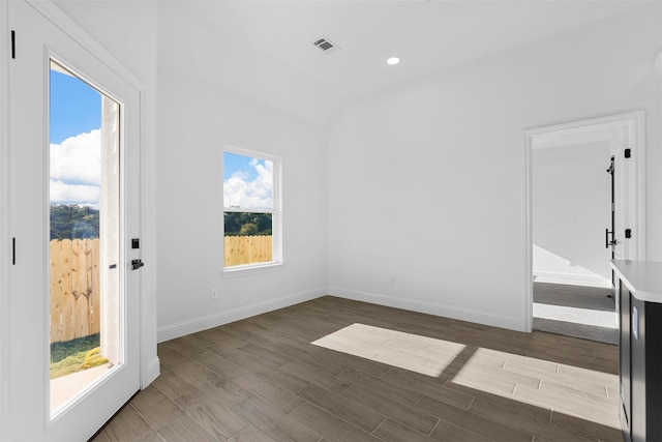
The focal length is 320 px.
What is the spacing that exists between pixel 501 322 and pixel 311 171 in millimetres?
3388

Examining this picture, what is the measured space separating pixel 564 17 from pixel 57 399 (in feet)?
16.0

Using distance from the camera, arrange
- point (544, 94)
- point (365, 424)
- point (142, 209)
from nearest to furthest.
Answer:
point (365, 424), point (142, 209), point (544, 94)

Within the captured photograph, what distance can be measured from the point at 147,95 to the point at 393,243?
11.4 ft

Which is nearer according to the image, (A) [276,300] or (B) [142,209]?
(B) [142,209]

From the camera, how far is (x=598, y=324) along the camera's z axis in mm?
3811

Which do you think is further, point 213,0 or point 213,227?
point 213,227

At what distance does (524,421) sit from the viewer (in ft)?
6.41

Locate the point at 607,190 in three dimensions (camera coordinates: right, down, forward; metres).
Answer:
(5.48, -0.59, 6.25)

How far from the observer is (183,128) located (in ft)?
11.5

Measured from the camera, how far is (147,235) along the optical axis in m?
2.40

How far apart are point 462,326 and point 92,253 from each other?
3681 millimetres

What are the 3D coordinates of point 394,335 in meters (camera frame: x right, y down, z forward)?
(0.70, 1.26, 3.46)

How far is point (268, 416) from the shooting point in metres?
2.04

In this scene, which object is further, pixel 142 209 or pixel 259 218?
pixel 259 218

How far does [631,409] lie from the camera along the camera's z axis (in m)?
1.54

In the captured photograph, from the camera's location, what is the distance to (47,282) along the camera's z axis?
1510 mm

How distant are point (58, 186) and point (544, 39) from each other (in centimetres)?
451

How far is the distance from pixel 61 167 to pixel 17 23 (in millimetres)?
636

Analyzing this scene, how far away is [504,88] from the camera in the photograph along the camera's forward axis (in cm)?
372

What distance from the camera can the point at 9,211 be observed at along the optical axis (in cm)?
132

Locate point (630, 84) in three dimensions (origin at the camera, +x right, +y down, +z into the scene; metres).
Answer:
(2.86, -1.30, 3.02)

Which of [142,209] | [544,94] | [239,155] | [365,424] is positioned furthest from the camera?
[239,155]
